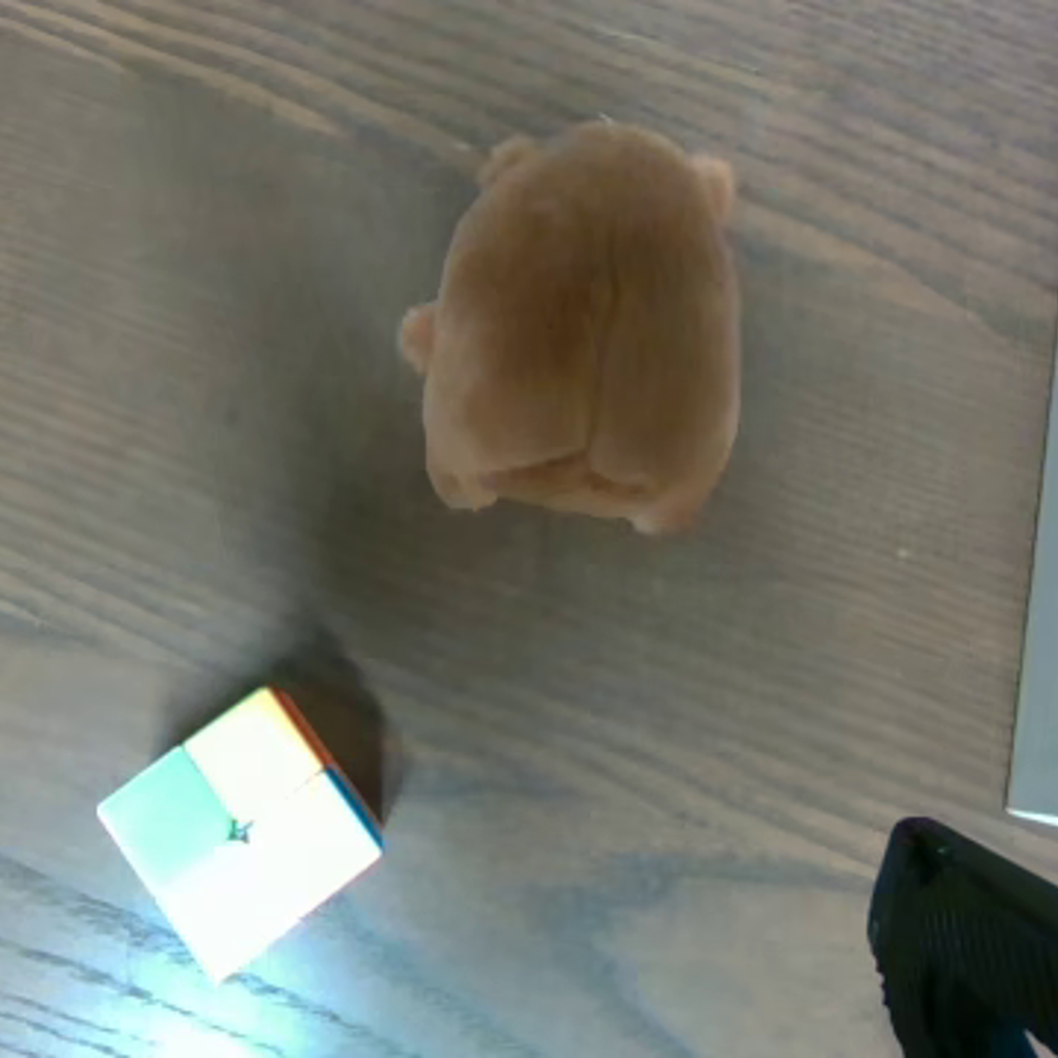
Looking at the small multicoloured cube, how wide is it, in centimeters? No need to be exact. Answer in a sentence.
The small multicoloured cube is approximately 5cm in width.
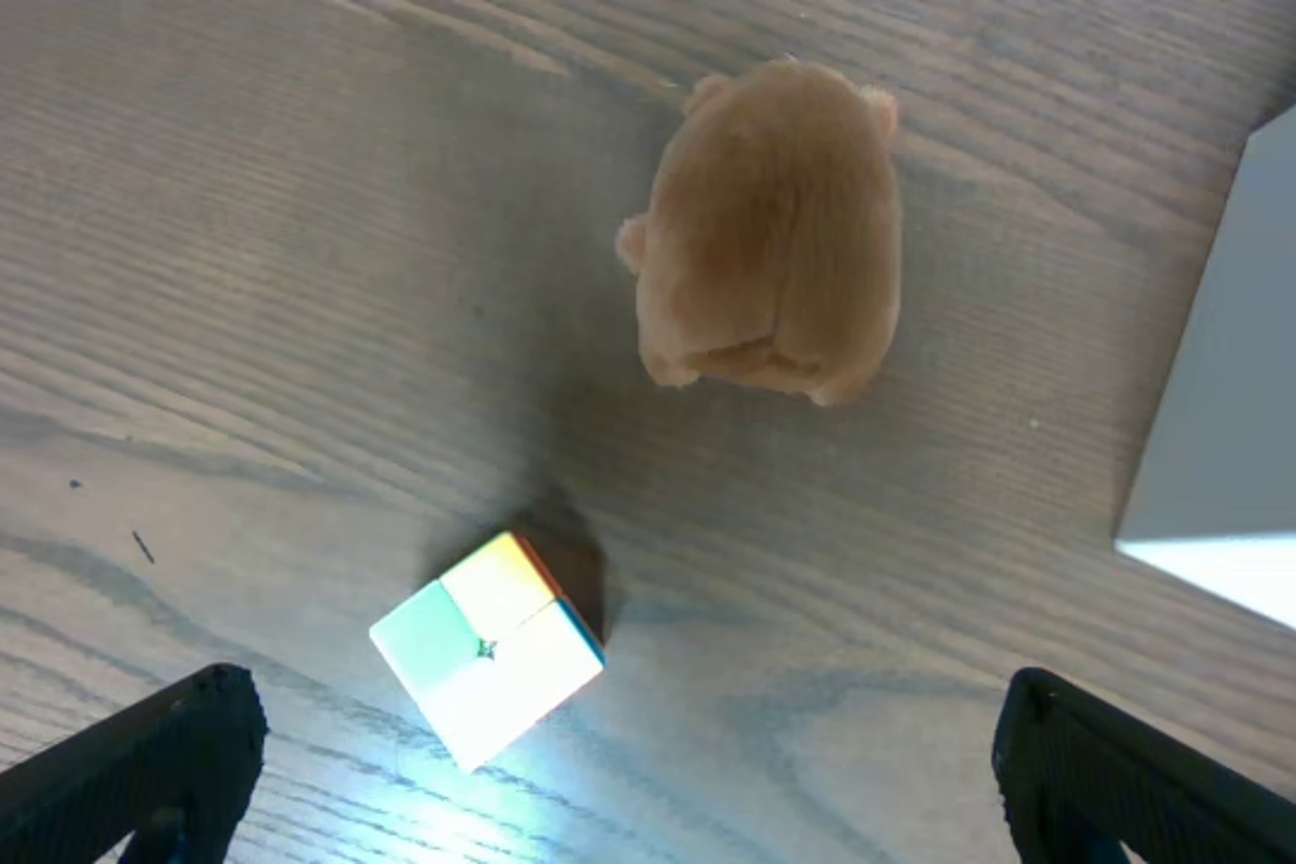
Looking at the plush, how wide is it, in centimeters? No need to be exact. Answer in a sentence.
The plush is approximately 10cm in width.
